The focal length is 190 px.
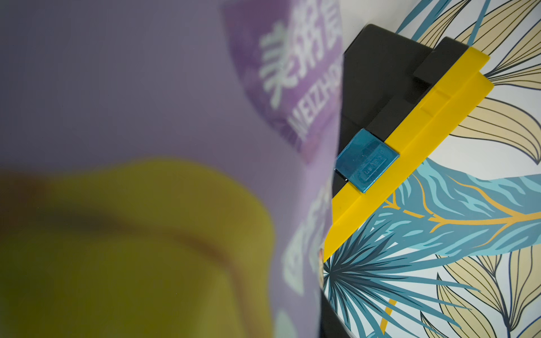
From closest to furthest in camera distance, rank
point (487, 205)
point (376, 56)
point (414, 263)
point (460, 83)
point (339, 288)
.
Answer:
1. point (460, 83)
2. point (376, 56)
3. point (487, 205)
4. point (414, 263)
5. point (339, 288)

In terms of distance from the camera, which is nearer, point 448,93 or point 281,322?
point 281,322

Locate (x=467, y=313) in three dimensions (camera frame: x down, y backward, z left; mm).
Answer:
(323, -447, -475)

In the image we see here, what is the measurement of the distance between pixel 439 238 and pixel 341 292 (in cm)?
33.2

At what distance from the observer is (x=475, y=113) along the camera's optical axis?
37.9 cm

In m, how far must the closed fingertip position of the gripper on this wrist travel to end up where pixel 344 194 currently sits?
0.207

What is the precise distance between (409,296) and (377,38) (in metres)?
0.596

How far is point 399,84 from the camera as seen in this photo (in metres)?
0.260

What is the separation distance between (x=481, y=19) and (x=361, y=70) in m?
0.288

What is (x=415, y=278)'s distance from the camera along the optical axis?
1.631 ft

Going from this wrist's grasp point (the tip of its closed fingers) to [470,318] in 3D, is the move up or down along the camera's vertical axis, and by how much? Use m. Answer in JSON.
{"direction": "down", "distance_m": 0.281}

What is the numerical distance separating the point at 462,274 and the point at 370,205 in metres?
0.399

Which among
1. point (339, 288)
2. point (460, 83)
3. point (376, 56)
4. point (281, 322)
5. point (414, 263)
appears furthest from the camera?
point (339, 288)

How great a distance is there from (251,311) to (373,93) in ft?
0.994

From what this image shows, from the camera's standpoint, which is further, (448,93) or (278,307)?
(448,93)

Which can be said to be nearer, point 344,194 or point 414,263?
point 344,194

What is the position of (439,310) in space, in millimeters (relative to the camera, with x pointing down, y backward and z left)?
(338, -477, -438)

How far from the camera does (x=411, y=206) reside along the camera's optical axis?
1.553ft

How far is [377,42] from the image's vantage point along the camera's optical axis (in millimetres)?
285

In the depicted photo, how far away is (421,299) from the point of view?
496 millimetres

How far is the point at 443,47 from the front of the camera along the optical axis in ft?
0.788

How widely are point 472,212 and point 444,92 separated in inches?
13.15

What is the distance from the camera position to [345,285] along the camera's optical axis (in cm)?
61.7

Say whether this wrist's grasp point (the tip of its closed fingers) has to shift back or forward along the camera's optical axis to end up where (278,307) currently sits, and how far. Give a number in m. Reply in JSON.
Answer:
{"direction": "back", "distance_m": 0.032}

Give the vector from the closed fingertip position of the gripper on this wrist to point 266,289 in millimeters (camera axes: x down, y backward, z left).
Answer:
(-21, 46, 1)

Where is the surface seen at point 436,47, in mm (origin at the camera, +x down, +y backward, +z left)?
(-142, -243, -220)

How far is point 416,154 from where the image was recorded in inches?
9.86
